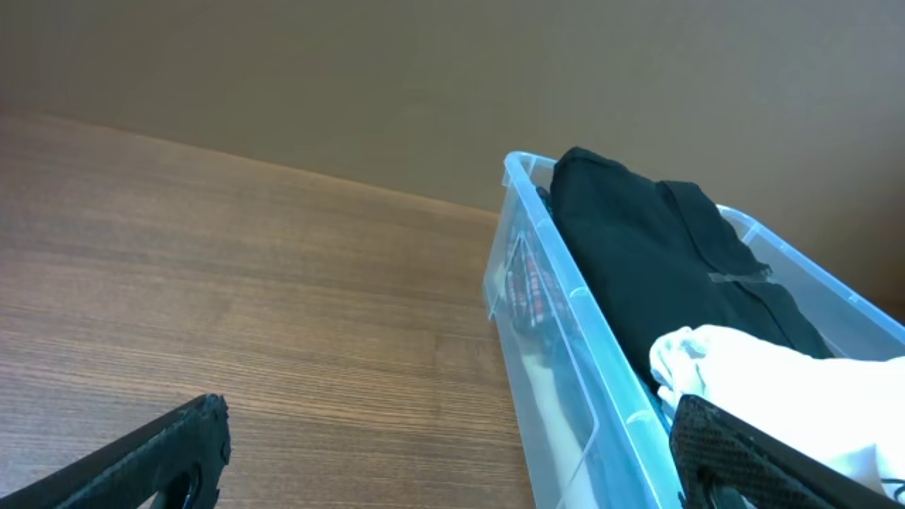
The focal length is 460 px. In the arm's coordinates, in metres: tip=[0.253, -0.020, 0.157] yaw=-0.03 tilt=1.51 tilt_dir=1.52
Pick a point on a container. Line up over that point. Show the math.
Container: pixel (566, 325)
Spot straight below the gripper: below the image
Offset right in the image ≈ 0.081 m
Offset up in the image ≈ 0.132 m
Image right, in the arm's axes = (cos(yaw), sin(yaw)) = (cos(-0.03), sin(-0.03)) = (1.000, -0.030)
Image up, in the arm's axes = (-sin(yaw), cos(yaw)) = (0.030, 1.000)
Move = offset right · image right + offset up · image up = 0.081 · (1.000, -0.030) + 0.132 · (0.030, 1.000) = (0.085, 0.130) m
Target = tip + move = (0.253, -0.020) + (0.085, 0.130) = (0.338, 0.110) m
Length of the move = √(0.085² + 0.130²) = 0.155 m
Lined up before moving (within 0.02 m)? 0.155 ≥ 0.02, so no
